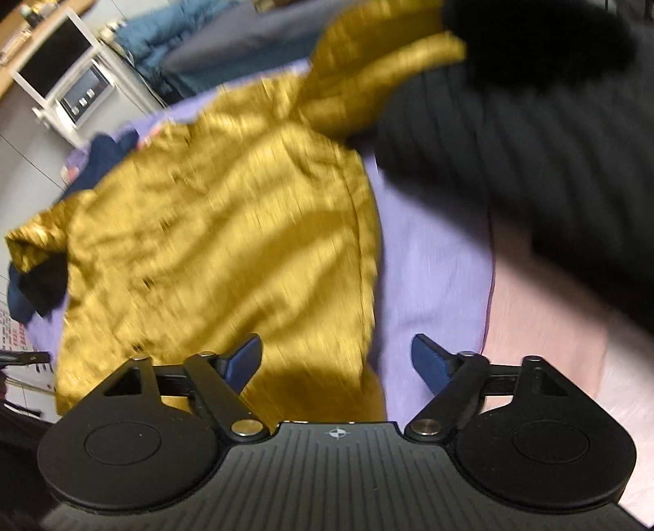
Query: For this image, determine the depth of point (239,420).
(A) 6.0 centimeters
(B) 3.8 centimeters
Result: A
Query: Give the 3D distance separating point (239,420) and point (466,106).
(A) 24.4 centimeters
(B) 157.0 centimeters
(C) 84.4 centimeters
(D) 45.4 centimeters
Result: A
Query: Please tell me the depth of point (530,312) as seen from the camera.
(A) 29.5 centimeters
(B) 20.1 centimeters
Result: B
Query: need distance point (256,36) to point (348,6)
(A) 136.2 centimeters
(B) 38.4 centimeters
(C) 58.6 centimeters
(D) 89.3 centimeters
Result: B
